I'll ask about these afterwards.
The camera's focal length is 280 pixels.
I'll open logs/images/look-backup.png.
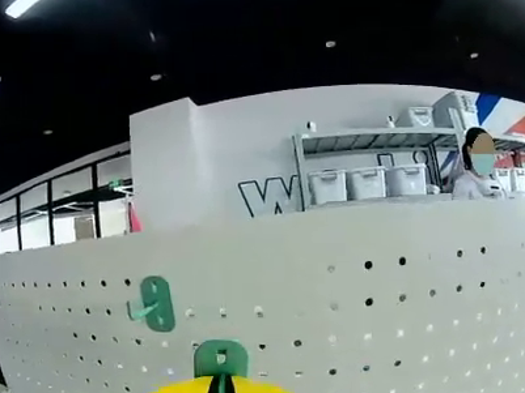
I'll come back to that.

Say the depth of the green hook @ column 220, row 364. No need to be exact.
Roughly 0.1 m
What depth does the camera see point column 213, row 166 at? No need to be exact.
Roughly 2.8 m
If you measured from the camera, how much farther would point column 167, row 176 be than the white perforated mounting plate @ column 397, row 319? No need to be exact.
Roughly 2.5 m
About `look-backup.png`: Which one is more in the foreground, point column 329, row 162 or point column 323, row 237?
Point column 323, row 237
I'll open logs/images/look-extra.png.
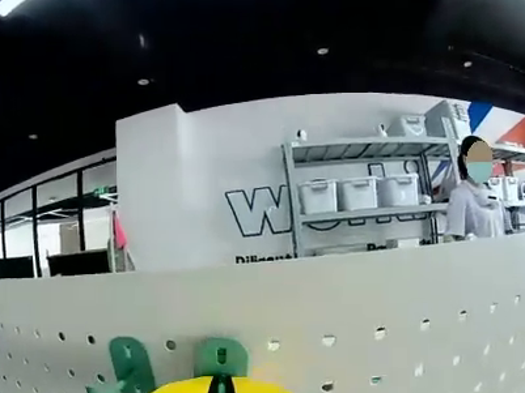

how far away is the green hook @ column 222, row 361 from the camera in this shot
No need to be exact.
Roughly 0.1 m
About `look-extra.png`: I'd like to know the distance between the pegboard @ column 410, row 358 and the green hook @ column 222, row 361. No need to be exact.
Roughly 0.1 m
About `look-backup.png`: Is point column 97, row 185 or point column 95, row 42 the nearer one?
Point column 95, row 42
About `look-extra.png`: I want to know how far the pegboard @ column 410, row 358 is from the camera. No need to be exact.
Roughly 0.1 m
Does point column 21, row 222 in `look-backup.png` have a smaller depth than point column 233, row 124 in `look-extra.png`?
No
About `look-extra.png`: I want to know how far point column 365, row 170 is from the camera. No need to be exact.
Roughly 2.7 m
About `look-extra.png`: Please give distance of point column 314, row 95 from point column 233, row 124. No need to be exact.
Roughly 0.9 m
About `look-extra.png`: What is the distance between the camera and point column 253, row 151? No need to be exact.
Roughly 2.7 m
